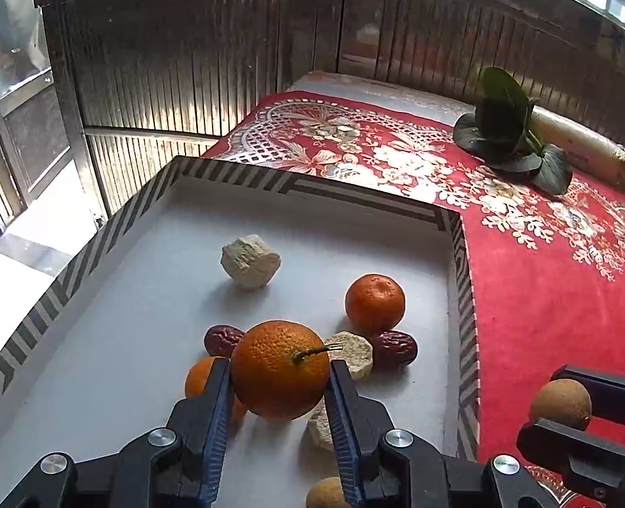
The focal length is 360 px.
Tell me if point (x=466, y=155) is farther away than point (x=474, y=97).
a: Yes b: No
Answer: b
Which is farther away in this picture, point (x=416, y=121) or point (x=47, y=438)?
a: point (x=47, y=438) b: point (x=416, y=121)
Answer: b
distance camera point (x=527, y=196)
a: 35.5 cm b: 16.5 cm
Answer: a
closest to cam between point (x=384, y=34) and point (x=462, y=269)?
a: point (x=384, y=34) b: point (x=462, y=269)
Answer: b
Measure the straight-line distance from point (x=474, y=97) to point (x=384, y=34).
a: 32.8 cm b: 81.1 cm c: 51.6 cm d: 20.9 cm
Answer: d
